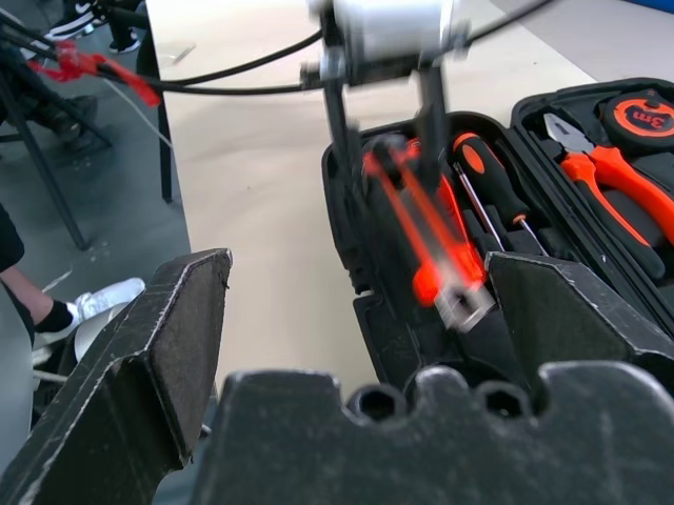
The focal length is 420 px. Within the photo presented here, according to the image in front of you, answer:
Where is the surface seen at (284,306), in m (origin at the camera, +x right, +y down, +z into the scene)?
(-0.031, 0.034, 0.264)

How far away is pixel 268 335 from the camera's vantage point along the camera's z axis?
254 millimetres

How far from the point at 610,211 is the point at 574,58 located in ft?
0.75

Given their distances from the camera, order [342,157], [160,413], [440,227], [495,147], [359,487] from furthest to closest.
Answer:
1. [495,147]
2. [342,157]
3. [440,227]
4. [160,413]
5. [359,487]

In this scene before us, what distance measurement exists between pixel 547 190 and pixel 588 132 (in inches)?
3.15

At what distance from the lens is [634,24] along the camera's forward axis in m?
0.43

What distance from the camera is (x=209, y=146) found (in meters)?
0.37

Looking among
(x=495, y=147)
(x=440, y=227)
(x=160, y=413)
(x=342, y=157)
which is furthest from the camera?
(x=495, y=147)

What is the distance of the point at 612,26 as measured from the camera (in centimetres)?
43.3

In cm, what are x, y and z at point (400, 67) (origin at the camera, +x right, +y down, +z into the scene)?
(3.2, -8.9, 20.1)

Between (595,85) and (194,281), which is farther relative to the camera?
(595,85)

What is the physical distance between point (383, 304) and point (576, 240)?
12.2cm

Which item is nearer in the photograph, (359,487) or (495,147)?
(359,487)

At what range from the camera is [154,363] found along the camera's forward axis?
0.194ft

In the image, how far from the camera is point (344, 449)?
44 millimetres

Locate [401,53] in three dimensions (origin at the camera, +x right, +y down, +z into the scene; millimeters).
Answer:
(31, -90, 188)

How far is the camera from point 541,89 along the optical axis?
374 millimetres

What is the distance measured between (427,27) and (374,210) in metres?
0.10

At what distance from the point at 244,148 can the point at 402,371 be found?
9.46 inches

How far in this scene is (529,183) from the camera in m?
0.28

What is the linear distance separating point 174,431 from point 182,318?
1.8 cm

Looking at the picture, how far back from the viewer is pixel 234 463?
4.3 centimetres

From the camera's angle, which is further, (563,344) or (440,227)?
(440,227)
